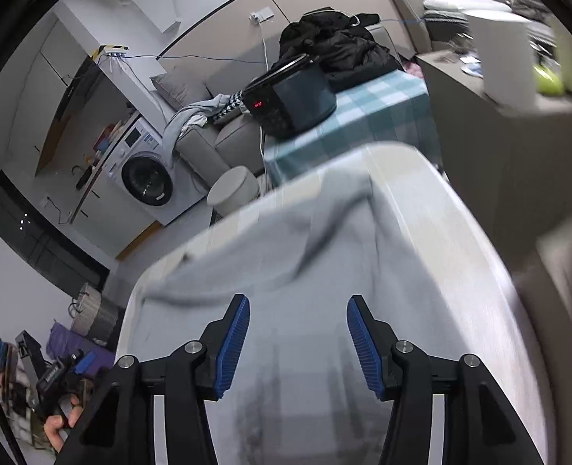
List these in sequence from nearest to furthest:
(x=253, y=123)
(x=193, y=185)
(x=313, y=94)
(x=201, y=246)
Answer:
(x=201, y=246) → (x=313, y=94) → (x=253, y=123) → (x=193, y=185)

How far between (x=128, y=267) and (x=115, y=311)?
1217 millimetres

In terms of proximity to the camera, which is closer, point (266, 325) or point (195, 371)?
point (195, 371)

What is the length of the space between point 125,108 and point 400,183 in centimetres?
246.7

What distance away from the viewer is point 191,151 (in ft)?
4.728

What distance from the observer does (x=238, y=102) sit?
4.407ft

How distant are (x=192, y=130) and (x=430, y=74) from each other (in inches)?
54.93

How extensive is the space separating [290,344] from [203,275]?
0.218 m

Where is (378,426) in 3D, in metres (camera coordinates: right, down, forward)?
(0.067, 0.143, 0.122)

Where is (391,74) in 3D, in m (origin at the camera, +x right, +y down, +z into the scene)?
(0.397, -0.621, 0.706)

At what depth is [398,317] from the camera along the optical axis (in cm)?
16.8

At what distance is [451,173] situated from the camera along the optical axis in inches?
22.13

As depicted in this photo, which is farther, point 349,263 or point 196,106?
point 196,106

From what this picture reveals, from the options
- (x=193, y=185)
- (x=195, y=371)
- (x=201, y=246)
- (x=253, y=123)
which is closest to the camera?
(x=195, y=371)

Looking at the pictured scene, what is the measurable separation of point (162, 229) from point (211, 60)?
1.745m

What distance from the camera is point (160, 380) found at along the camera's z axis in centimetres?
6.1

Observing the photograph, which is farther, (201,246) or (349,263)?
(201,246)

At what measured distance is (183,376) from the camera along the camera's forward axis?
60mm

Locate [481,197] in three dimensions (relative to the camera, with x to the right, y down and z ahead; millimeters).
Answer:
(426, -84, 385)

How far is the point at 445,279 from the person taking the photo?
0.168 m

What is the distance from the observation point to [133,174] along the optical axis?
1.832 meters

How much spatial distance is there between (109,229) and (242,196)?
89.87 inches

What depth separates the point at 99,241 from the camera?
100.12 inches
